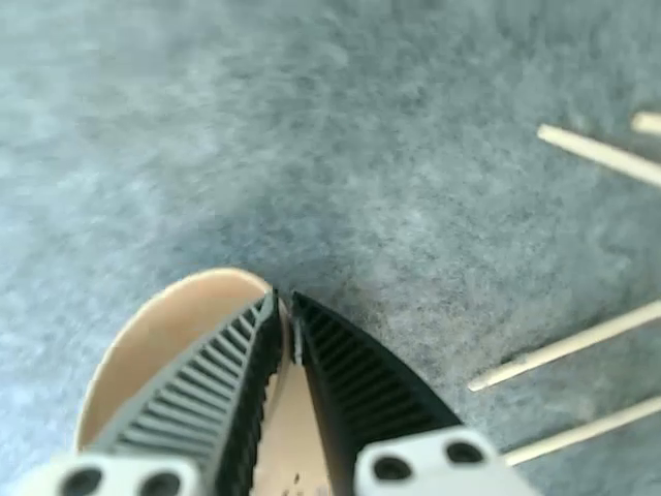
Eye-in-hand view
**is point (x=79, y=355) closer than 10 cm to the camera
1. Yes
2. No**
2

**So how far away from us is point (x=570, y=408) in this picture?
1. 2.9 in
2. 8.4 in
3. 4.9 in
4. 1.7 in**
2

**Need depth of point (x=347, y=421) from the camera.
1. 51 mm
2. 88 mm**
2

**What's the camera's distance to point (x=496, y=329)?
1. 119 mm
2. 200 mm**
2

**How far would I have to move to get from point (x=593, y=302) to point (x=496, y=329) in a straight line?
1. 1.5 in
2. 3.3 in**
1

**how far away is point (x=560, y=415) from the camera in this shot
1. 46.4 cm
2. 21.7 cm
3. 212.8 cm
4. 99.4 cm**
2

